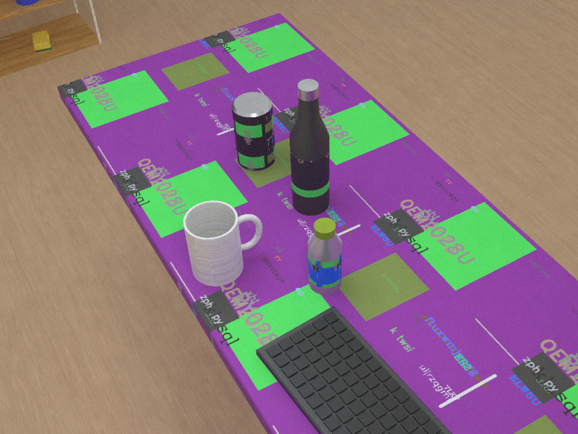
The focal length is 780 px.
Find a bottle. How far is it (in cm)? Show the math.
Position in the image: (309, 153)
Opposite edges: (290, 147), (329, 147)
Size in pixels = 329 - 290 = 39 px
Physical size ≈ 5.8 cm
Depth = focal length * physical size / size in pixels = 780 * 5.8 / 39 = 116.0 cm
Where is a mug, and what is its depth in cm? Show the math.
Position in the image: (220, 251)
Opposite edges: (199, 281), (231, 206)
Size in pixels = sqrt((231 - 199)^2 + (281 - 206)^2) = 82 px
Physical size ≈ 12.2 cm
Depth = focal length * physical size / size in pixels = 780 * 12.2 / 82 = 116.0 cm
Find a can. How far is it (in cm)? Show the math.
Position in the image: (253, 131)
Opposite edges: (250, 92), (258, 170)
Size in pixels = sqrt((258 - 250)^2 + (170 - 92)^2) = 78 px
Physical size ≈ 13.3 cm
Depth = focal length * physical size / size in pixels = 780 * 13.3 / 78 = 133.0 cm
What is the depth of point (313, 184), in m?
1.198
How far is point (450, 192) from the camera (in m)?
1.270
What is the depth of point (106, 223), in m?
2.278
